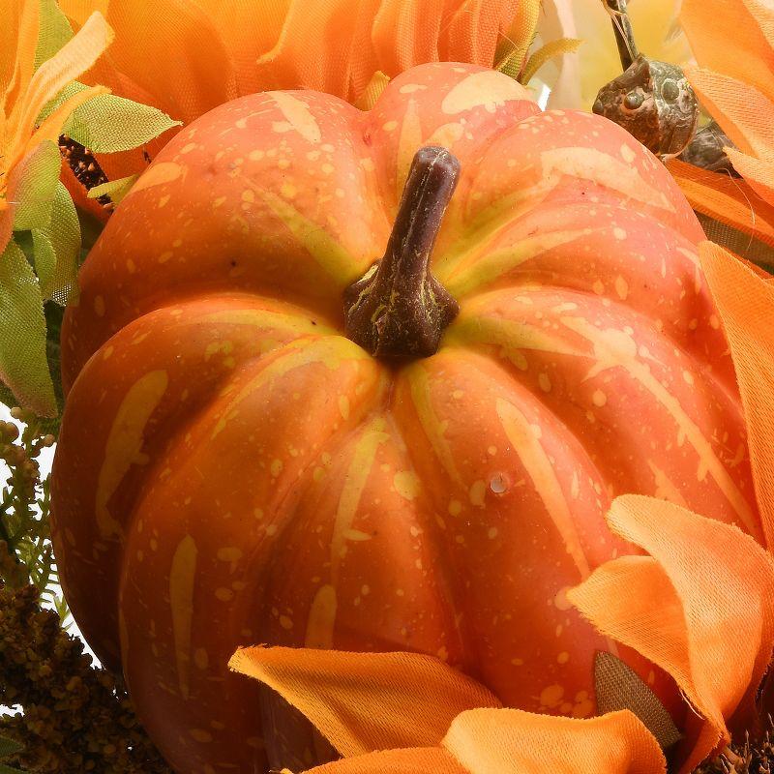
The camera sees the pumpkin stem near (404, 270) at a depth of 177mm.
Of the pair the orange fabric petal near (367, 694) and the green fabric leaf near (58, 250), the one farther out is the green fabric leaf.
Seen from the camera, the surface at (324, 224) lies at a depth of 185mm.
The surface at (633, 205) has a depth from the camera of 192mm.
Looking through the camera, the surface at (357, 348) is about 183mm away.
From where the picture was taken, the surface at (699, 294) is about 188mm away.
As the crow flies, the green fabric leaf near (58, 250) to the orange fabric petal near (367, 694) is 74mm.
